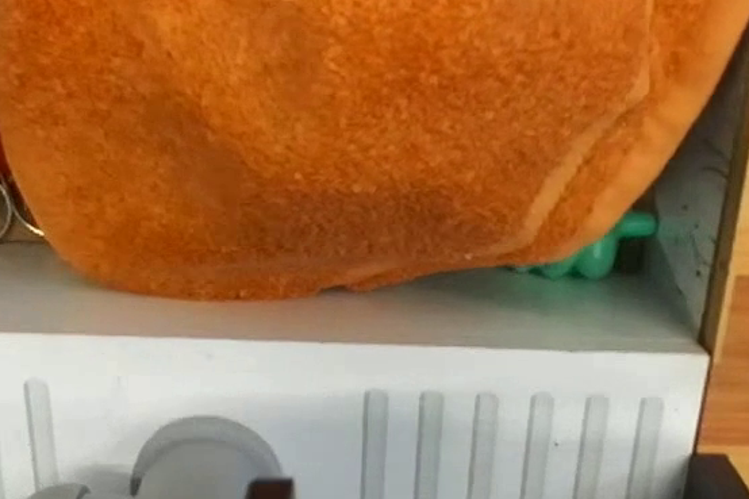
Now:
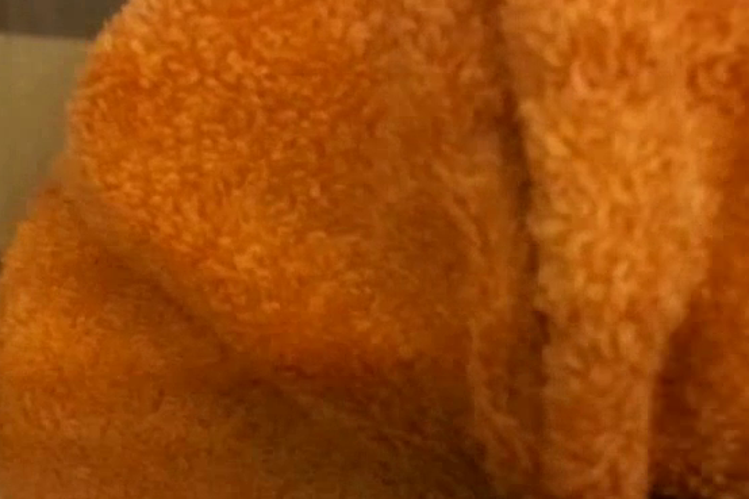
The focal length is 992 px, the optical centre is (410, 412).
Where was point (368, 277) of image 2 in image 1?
[155, 41]
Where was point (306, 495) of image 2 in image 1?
[150, 170]
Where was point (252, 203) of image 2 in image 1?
[93, 1]
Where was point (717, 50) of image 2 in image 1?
out of view
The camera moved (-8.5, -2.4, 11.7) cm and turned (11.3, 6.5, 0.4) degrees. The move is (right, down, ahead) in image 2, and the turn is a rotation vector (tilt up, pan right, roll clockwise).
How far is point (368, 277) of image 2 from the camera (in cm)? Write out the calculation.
Same point in image 1: (155, 41)
Lens distortion: small
Corrected for the turn = (155, 41) rotated by (-11.3, -6.5, -0.4) degrees = (46, 245)
Shift in x = 46 - 368 = -322 px
Pixels from centre = 46 - 410 = -364 px
Depth = (focal length · move right - pixels from centre · move ahead) / shift = (992 · (-8.5) - (-364) · 11.7) / (-322) = (-8432 - (-4258.8)) / (-322) = -4173.2 / (-322) = 13.0 cm
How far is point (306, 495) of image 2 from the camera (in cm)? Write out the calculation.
Same point in image 1: (150, 170)
Lens distortion: small
Corrected for the turn = (150, 170) rotated by (-11.3, -6.5, -0.4) degrees = (33, 368)
Shift in x = 33 - 306 = -273 px
Pixels from centre = 33 - 410 = -377 px
Depth = (focal length · move right - pixels from centre · move ahead) / shift = (992 · (-8.5) - (-377) · 11.7) / (-273) = (-8432 - (-4410.9)) / (-273) = -4021.1 / (-273) = 14.7 cm
